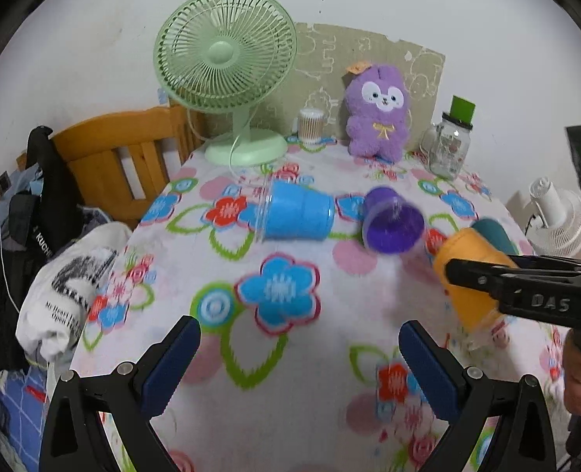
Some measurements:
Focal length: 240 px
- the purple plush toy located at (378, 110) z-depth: 0.403 m.
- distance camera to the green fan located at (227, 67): 0.264 m.
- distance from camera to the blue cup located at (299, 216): 0.246 m.
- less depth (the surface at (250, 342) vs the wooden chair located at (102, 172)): The surface at (250, 342).
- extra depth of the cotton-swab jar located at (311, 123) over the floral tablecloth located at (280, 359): 0.297 m.
